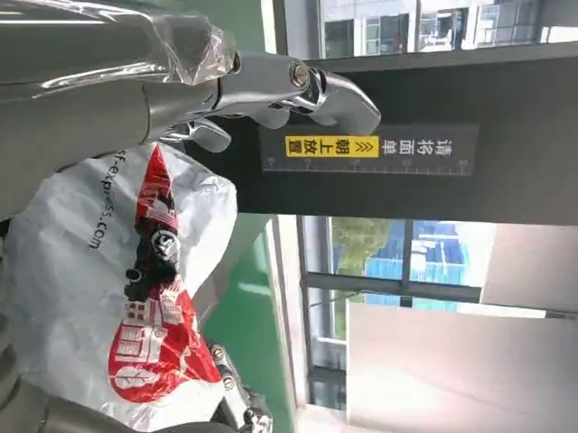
Quick sanity check: the point at (522,124) more than 100 millimetres out from the camera?
Answer:
yes
please estimate depth for the point at (489,188)
[millimetres]
Answer:
330 millimetres
dist the point at (569,164) to the point at (489,188) (millimetres)?
Answer:
58 millimetres
How far is the point at (565,64) from where the picture was taken (millimetres)?
Answer:
279 millimetres
Could you estimate how far the point at (456,75) is from the camera (millimetres)?
Answer:
304 millimetres
